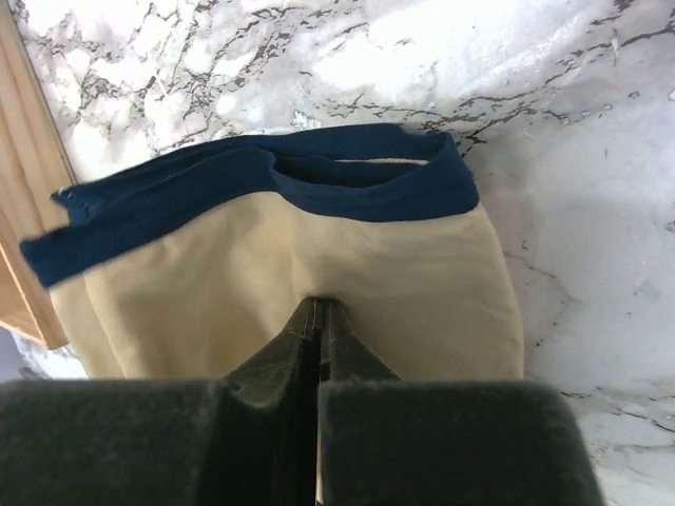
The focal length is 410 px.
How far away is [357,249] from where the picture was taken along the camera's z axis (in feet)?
0.402

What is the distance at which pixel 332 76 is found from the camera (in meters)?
0.119

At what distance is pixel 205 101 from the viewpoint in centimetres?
15.6

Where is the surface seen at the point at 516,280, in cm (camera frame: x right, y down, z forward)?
(4.6, 0.7, 10.7)

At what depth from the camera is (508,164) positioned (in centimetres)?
9.8

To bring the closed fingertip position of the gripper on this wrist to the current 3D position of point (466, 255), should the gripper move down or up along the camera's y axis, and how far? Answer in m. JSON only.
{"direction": "up", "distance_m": 0.020}

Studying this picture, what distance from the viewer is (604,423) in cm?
10.6

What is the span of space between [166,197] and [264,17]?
0.063m

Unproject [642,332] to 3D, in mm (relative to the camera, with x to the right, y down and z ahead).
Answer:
(69, 18, 93)

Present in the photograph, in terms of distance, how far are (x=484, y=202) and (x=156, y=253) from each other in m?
0.100

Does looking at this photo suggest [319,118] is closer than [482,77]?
No

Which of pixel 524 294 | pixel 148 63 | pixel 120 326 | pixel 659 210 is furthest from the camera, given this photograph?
pixel 148 63

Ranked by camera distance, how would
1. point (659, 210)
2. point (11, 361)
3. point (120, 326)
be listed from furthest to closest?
point (11, 361) > point (120, 326) > point (659, 210)

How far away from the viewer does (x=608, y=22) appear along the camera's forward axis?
0.078m

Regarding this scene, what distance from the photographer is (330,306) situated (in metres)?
0.133

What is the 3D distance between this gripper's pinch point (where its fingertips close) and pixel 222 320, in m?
0.039

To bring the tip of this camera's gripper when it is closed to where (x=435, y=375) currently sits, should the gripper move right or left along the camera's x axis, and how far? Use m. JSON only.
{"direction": "right", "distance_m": 0.034}

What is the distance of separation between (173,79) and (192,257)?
0.076 m

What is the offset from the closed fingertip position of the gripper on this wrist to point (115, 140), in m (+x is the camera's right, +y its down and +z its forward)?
(-0.108, -0.078, 0.057)

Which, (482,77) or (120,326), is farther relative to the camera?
(120,326)

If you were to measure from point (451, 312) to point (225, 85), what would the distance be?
109mm

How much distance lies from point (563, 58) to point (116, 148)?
203mm

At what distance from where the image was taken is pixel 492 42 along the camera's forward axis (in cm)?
9.1

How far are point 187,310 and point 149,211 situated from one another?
38mm

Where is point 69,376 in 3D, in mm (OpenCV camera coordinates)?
(-300, 134, 451)

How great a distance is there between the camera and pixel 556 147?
0.091m

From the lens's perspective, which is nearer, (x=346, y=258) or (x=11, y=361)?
(x=346, y=258)
